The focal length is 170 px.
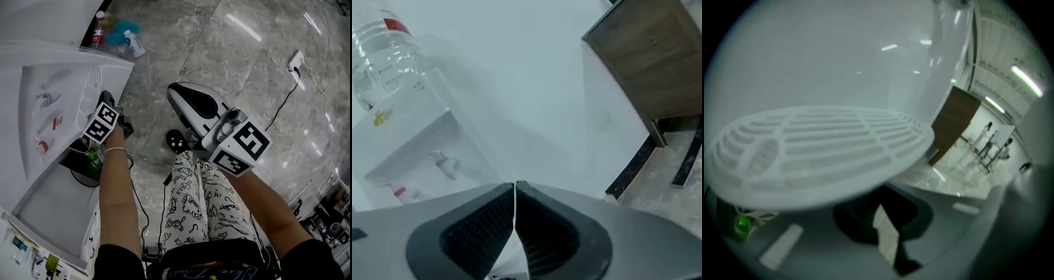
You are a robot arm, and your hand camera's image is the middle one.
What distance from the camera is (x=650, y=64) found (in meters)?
0.55

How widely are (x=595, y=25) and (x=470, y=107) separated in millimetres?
658

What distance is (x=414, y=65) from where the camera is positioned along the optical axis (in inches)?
14.22

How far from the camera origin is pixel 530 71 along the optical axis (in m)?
0.67

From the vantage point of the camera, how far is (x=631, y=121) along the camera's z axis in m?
0.80

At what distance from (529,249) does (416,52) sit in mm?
514

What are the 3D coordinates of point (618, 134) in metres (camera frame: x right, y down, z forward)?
(0.444, -0.015, 0.781)

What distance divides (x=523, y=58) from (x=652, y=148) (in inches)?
32.97

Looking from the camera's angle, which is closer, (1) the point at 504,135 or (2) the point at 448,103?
(2) the point at 448,103

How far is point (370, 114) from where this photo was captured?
26.2 centimetres

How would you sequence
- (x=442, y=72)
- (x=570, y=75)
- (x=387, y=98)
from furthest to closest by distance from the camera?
1. (x=570, y=75)
2. (x=442, y=72)
3. (x=387, y=98)

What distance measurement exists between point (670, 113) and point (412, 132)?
936 mm

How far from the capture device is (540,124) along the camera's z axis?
0.69m

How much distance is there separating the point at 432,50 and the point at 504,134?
1.549 ft

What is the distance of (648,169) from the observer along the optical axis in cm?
78.3

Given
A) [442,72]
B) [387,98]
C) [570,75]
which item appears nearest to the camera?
[387,98]

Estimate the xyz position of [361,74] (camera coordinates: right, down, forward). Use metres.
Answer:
(-0.423, -0.143, 0.291)

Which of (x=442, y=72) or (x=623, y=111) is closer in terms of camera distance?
(x=442, y=72)

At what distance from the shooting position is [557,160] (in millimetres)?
718

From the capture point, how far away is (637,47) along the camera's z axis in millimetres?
537

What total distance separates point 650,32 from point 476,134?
2.196 ft

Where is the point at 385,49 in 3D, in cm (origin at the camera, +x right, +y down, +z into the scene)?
(-37.2, -21.7, 30.9)
